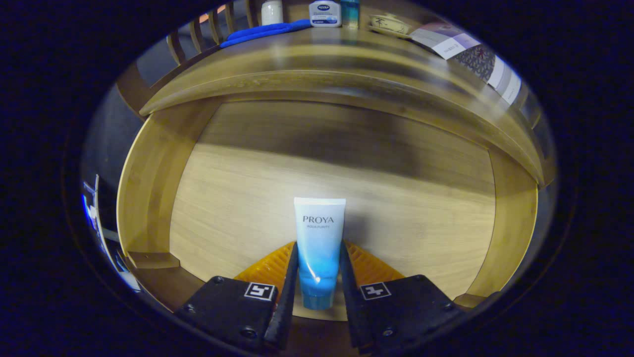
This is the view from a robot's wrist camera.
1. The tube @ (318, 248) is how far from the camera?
Roughly 4.5 in.
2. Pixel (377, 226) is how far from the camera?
Roughly 5.5 in.
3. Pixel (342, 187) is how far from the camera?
Roughly 6.1 in.
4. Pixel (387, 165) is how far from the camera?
Roughly 6.3 in.
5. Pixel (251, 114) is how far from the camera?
Roughly 7.6 in.
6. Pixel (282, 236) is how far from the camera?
Roughly 5.6 in.
